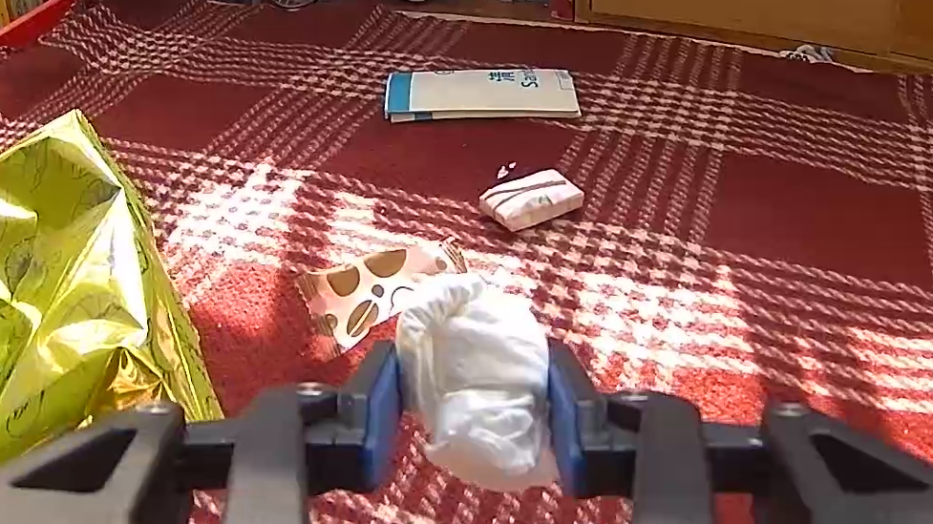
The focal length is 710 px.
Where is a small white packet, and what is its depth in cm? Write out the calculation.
Location: (529, 198)
Edge pixels: (484, 213), (577, 188)
Span in pixels = √((577 - 484)² + (213 - 188)²) = 96 px
Physical span ≈ 4.7 cm
Depth = focal length × physical span / span in pixels = 710 × 4.7 / 96 = 34.8 cm
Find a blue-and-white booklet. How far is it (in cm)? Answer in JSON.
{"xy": [481, 93], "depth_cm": 43.3}
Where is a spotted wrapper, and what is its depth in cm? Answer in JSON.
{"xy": [376, 288], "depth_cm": 30.0}
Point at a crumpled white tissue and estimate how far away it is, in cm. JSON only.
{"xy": [477, 374], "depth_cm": 13.2}
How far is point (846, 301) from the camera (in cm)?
28.1
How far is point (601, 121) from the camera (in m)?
0.416
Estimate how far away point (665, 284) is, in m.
0.298
